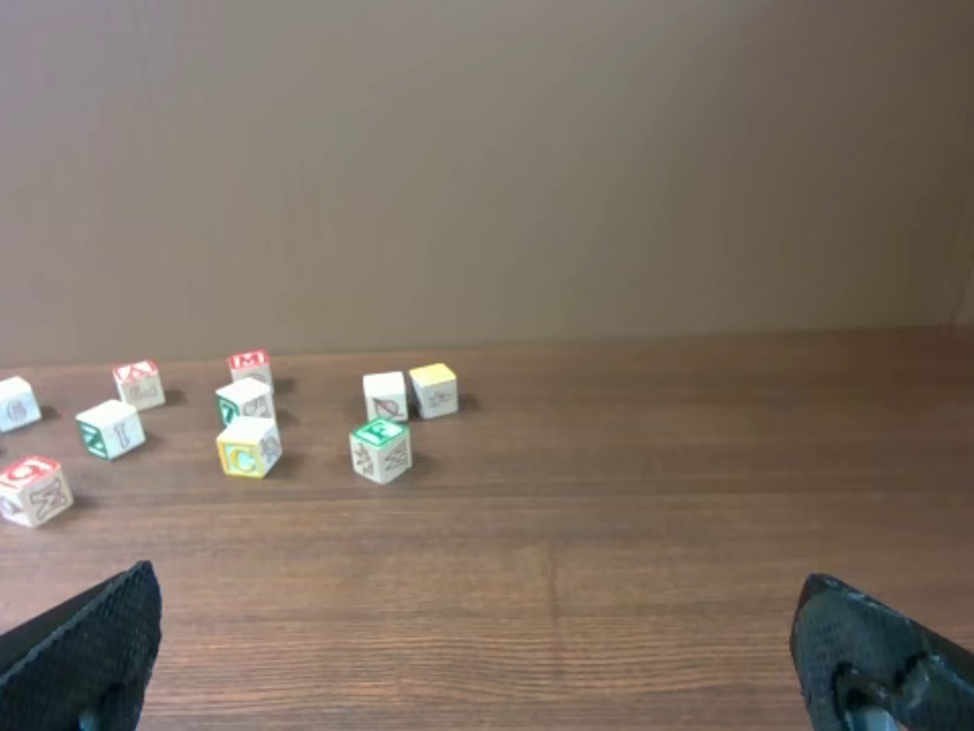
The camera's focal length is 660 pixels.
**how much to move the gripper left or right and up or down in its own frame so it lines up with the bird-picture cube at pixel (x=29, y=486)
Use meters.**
left: 0.276 m, down: 0.163 m

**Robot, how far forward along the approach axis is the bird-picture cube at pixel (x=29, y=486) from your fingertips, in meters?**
0.259 m

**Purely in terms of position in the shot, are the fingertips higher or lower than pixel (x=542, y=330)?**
lower

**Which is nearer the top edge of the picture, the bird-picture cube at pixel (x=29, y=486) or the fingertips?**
the bird-picture cube at pixel (x=29, y=486)

